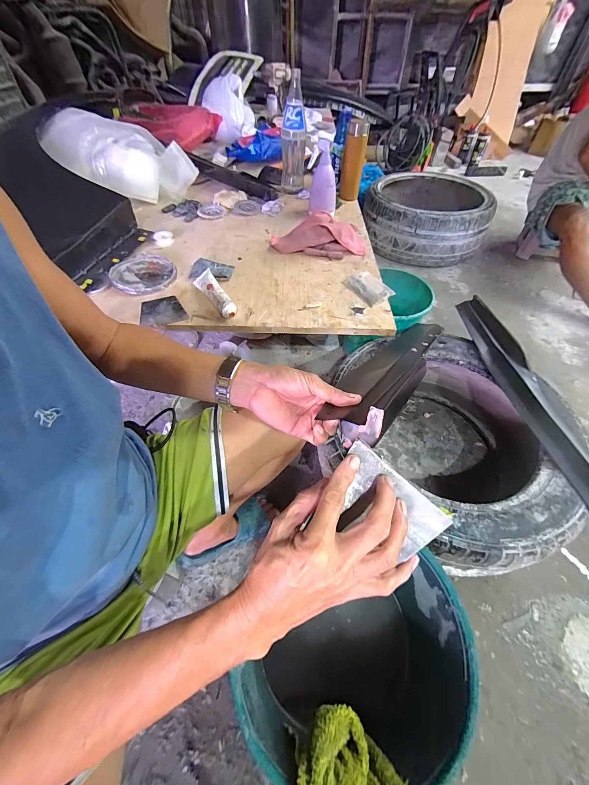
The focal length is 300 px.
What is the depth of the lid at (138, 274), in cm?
75.1
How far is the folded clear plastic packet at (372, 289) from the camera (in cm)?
74.7
